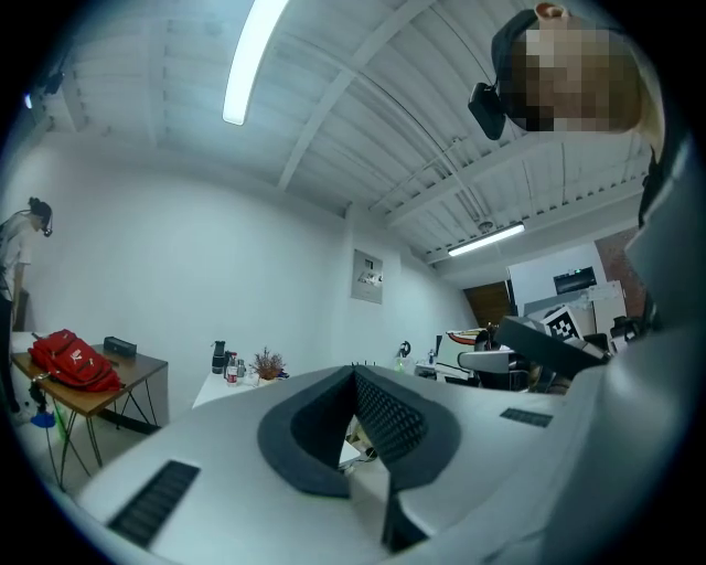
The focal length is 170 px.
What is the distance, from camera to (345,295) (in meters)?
2.020

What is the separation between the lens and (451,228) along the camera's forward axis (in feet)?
10.119

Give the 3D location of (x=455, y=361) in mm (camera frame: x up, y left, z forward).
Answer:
(-655, -814, 1172)

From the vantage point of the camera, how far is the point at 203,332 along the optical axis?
3.954 ft

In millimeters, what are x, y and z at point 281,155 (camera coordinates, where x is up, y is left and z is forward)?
(1630, 944, 1755)

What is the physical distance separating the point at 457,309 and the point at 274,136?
19.250 feet

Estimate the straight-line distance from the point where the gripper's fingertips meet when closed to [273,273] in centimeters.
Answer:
192.5

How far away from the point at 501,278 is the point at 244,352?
630.8cm

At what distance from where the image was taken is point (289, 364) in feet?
5.366

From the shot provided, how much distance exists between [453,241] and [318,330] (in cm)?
349.6

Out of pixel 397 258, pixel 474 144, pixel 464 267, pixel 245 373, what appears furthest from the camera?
pixel 464 267

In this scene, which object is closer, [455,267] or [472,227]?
[472,227]

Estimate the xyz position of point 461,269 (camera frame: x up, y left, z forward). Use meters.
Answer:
(0.305, -2.812, 3.988)

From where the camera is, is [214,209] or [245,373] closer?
[245,373]

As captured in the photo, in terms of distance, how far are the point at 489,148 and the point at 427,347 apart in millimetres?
3565

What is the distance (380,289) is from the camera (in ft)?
7.904

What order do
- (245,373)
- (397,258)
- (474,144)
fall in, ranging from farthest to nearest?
(397,258)
(474,144)
(245,373)

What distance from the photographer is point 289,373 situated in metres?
1.604

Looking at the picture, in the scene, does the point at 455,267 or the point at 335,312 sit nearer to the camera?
the point at 335,312

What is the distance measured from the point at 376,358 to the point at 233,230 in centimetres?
232.6

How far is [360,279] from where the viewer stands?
2224mm

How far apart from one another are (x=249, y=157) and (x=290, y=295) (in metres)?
1.936

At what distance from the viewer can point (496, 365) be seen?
6.47 inches

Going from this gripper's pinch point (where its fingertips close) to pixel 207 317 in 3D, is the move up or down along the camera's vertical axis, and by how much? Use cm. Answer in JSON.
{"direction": "down", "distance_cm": 28.7}

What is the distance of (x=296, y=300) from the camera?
187.8 centimetres

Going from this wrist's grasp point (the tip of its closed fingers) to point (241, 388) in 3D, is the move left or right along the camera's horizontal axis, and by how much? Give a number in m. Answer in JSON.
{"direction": "left", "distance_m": 0.804}

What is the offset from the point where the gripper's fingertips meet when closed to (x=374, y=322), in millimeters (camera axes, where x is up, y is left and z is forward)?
(-502, -250, 2081)
